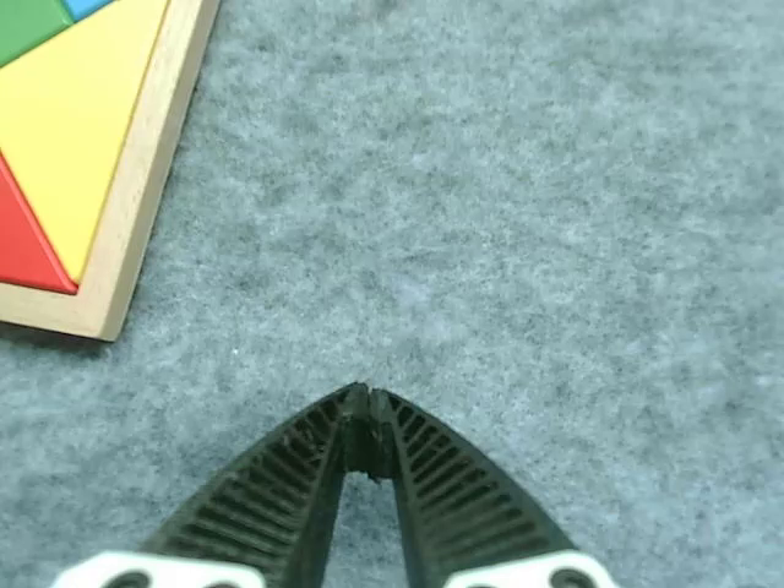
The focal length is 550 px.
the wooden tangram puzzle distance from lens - 15 cm
